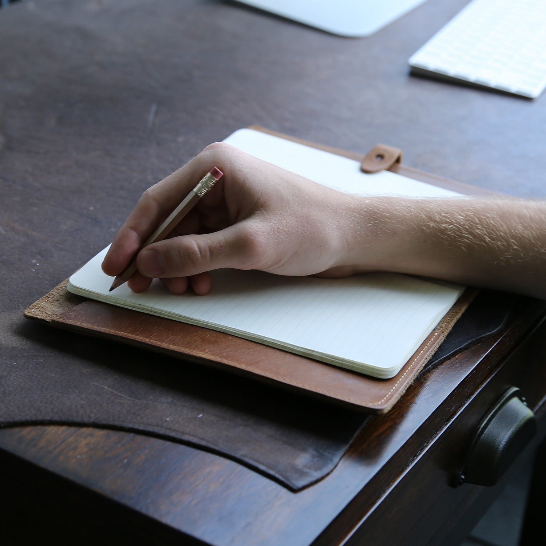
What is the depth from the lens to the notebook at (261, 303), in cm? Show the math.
Opposite edges: (94, 255), (421, 345)
Actual span parallel to the image plane ≈ 19.2 cm
Span in pixels = sqrt((421 - 94)^2 + (345 - 255)^2) = 339 px
Focal length ≈ 1360 px
Depth = focal length * actual span / span in pixels = 1360 * 19.2 / 339 = 77.0 cm
